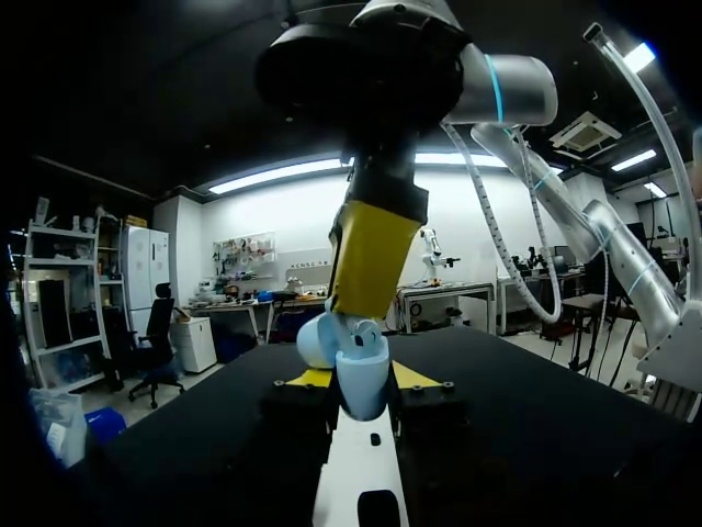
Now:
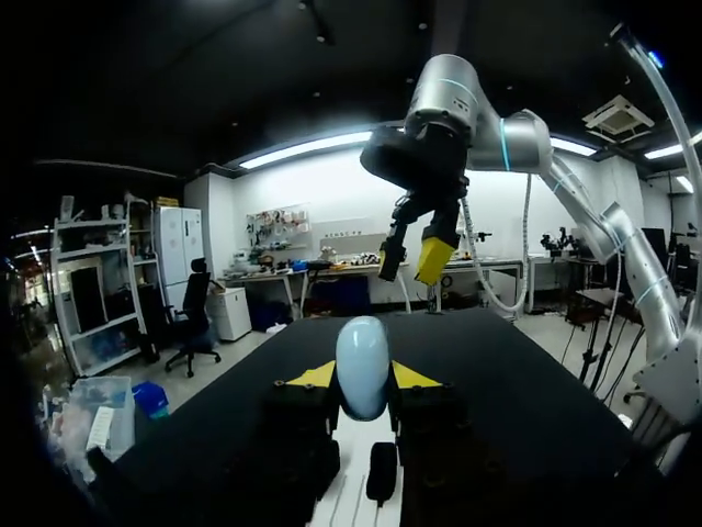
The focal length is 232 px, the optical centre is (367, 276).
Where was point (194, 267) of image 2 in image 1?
[159, 292]
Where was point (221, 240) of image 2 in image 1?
[187, 267]
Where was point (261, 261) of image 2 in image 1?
[227, 291]
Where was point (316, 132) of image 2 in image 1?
[286, 158]
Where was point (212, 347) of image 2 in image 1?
[176, 378]
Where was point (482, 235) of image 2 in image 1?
[450, 261]
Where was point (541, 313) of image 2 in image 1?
[514, 333]
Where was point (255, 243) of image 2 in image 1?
[220, 272]
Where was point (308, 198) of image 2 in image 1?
[275, 226]
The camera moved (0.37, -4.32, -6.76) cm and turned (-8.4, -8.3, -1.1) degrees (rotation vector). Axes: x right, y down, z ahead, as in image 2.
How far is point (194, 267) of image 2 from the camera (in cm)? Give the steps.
Match in image 1: (159, 292)
Lens distortion: too large to triangulate
Depth by eye ≈ 202.3 cm
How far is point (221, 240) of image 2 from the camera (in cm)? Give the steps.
Match in image 1: (187, 267)
Lens distortion: too large to triangulate
Depth by eye ≈ 317.4 cm
